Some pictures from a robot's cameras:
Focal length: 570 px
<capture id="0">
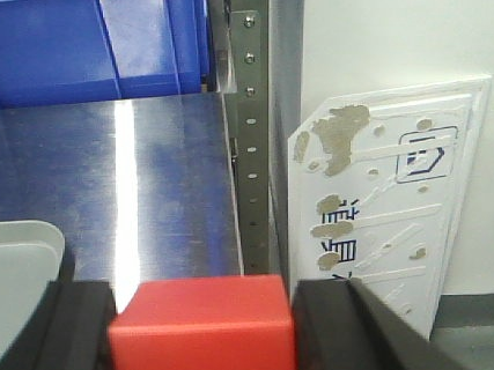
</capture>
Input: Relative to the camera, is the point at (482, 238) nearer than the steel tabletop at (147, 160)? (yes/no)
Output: no
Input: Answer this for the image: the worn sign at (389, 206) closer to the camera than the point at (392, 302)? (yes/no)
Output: yes
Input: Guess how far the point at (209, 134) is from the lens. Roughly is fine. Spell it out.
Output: fifty-three centimetres
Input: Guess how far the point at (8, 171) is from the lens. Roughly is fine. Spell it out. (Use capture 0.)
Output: fifty centimetres
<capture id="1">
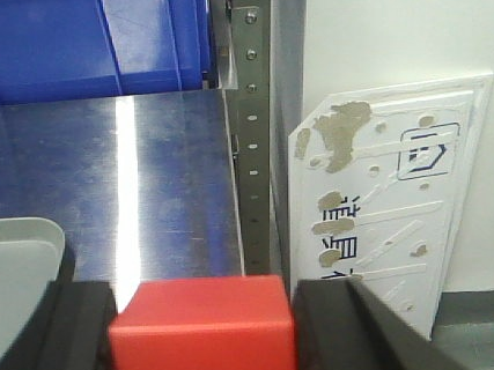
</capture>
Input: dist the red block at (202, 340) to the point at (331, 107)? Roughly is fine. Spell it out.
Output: seventy-seven centimetres
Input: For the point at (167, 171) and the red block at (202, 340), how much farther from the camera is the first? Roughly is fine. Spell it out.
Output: thirty-eight centimetres
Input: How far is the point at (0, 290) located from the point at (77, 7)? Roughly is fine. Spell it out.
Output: twenty-seven centimetres
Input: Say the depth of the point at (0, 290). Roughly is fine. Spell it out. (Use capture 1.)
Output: thirty-eight centimetres
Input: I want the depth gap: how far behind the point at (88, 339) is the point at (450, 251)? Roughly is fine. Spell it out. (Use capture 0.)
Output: one hundred two centimetres
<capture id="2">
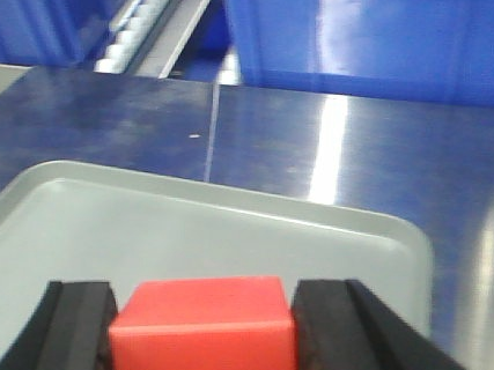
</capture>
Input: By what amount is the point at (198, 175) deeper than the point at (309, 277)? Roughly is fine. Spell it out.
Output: ten centimetres
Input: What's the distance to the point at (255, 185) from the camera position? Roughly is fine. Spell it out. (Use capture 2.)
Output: forty-nine centimetres
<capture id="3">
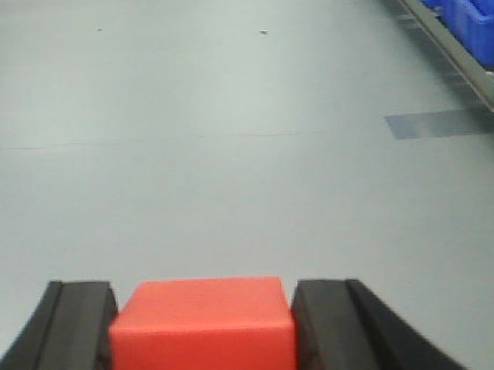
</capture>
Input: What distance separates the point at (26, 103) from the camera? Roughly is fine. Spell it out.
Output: two hundred three centimetres
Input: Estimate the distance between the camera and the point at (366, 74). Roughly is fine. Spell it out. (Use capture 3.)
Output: two hundred six centimetres
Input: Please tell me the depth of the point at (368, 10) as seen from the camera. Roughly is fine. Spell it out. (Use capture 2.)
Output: fifty-four centimetres
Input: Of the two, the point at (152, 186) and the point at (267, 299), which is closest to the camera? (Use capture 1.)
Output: the point at (267, 299)
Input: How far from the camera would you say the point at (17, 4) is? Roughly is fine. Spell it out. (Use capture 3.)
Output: two hundred seventy-five centimetres
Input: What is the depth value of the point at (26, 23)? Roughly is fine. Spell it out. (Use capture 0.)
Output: fifty-two centimetres
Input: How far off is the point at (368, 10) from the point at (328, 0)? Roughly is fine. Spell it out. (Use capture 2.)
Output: four centimetres
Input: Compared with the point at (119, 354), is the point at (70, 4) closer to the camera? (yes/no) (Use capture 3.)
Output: no
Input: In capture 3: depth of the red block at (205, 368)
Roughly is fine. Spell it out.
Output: eleven centimetres
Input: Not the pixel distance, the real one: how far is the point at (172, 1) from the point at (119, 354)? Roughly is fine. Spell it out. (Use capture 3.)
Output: two hundred seventy-two centimetres
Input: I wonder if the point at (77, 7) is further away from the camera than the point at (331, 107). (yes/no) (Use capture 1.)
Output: no
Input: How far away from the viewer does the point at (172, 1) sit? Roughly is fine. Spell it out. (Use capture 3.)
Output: two hundred sixty-six centimetres
